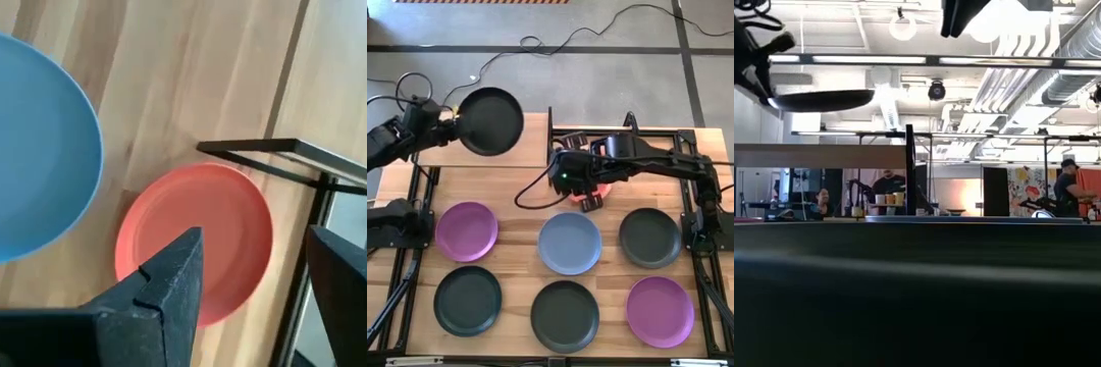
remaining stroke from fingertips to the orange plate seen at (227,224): 28 cm.
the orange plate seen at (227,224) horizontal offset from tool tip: Left by 1 cm.
